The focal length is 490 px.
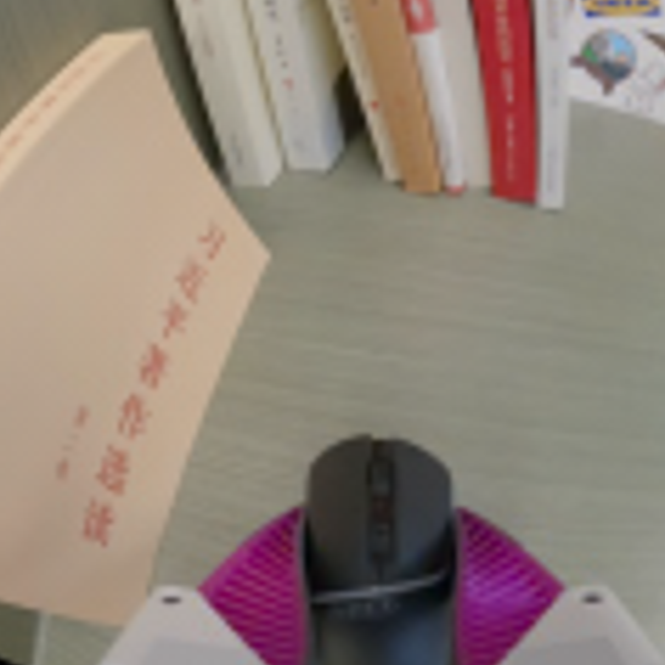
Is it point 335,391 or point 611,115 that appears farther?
point 611,115

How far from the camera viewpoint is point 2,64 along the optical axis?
12.4 cm

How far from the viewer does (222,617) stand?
0.092m

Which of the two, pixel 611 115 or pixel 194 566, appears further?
pixel 611 115

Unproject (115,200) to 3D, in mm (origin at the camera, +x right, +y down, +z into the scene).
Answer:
(-84, -50, 171)

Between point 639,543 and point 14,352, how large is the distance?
0.852ft

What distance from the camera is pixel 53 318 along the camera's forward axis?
0.489 ft

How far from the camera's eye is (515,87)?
21.8 centimetres

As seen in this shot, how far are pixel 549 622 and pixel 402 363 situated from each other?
0.161 meters

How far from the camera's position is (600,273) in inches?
9.97

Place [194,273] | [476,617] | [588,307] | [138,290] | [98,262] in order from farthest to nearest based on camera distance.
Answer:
1. [588,307]
2. [194,273]
3. [138,290]
4. [98,262]
5. [476,617]

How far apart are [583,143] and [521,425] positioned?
0.766 feet

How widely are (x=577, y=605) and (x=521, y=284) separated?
19.5cm

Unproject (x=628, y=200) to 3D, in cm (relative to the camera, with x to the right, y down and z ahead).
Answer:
(19.9, -9.0, 28.3)

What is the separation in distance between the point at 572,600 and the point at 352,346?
0.169 metres

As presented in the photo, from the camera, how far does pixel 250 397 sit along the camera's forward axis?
23.3cm

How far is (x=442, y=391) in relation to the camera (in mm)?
227

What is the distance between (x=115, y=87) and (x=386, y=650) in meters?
0.208

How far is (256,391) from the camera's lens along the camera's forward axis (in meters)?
0.235

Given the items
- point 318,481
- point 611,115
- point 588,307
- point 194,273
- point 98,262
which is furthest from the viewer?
point 611,115

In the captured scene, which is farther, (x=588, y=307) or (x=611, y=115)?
(x=611, y=115)

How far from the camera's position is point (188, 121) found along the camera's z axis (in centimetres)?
25.9

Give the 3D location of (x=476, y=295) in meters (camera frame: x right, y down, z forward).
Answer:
(0.075, -0.019, 0.252)
